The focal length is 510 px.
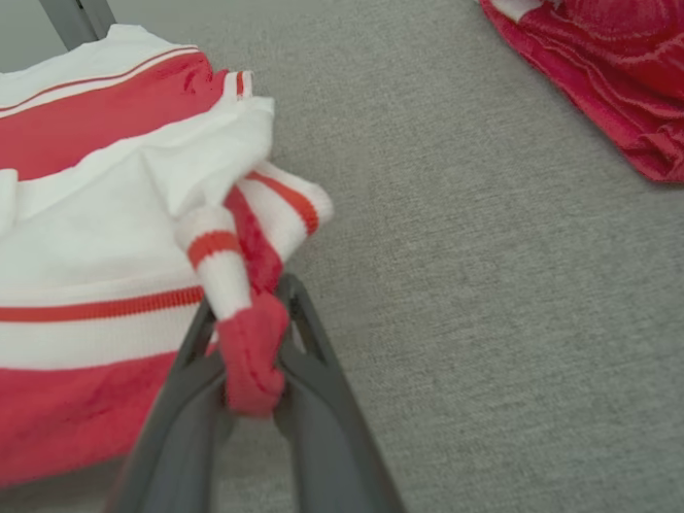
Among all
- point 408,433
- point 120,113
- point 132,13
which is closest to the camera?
point 408,433

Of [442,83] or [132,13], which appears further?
[132,13]

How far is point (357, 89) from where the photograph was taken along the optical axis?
0.777 ft

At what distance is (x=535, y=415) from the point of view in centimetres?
14.8

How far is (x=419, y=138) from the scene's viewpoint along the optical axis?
213 millimetres

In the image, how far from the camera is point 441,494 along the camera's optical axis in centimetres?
13.8

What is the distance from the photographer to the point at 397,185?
0.20 meters

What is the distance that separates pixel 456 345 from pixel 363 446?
97mm

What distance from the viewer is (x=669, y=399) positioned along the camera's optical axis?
0.15 meters

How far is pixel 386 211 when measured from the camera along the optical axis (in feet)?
0.63

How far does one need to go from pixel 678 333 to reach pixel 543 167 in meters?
0.07

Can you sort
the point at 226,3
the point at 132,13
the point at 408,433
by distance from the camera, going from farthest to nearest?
the point at 132,13
the point at 226,3
the point at 408,433

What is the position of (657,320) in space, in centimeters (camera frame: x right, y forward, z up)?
(8.7, 16.1, -1.8)

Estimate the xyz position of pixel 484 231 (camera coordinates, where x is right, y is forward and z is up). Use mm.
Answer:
(47, 183, 9)

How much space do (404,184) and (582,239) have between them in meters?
0.06

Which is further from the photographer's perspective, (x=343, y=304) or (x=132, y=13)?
(x=132, y=13)

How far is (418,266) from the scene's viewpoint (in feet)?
0.58

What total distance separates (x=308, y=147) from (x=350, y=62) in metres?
0.06

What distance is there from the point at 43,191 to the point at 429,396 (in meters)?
0.16

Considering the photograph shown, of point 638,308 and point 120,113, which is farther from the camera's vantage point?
point 120,113

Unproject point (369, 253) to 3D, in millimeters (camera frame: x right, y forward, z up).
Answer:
(9, 181, 1)

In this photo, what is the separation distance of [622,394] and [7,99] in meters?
0.31

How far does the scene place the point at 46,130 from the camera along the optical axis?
0.735 feet
